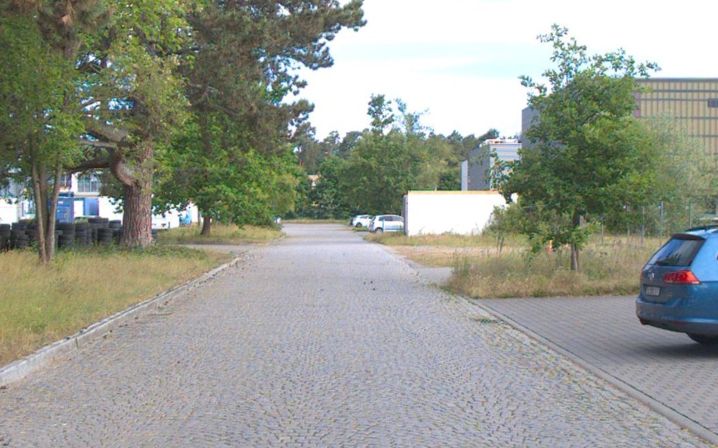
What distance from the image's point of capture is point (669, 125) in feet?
205

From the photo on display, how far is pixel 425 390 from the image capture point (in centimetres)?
1000

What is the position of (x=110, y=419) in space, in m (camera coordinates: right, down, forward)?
(-1.94, 1.45, 8.48)

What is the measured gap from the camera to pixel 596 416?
9.06 metres

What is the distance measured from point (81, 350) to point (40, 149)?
39.5ft

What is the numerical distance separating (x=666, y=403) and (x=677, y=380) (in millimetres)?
1373

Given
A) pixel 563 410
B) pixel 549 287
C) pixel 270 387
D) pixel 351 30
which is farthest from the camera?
pixel 351 30

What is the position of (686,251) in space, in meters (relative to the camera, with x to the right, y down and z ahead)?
(3.83, 0.31, 12.97)

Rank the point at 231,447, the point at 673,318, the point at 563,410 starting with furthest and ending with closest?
the point at 673,318, the point at 563,410, the point at 231,447

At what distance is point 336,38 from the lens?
40226 millimetres

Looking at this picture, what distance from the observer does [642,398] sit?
10.4 m

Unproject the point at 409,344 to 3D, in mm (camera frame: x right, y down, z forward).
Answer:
(634, 1454, 13875)

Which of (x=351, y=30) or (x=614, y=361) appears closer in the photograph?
(x=614, y=361)

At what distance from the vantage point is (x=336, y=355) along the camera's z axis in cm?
1236

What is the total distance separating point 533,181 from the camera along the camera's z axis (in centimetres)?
2372

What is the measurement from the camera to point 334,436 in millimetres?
7775

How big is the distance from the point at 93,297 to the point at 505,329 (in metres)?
6.44

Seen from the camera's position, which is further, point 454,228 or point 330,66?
point 454,228

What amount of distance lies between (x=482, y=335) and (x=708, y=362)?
3.45m

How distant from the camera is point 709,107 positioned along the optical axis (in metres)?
75.9

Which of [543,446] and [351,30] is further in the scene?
[351,30]

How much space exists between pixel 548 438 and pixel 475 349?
5.34m

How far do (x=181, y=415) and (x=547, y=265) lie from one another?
2004 cm
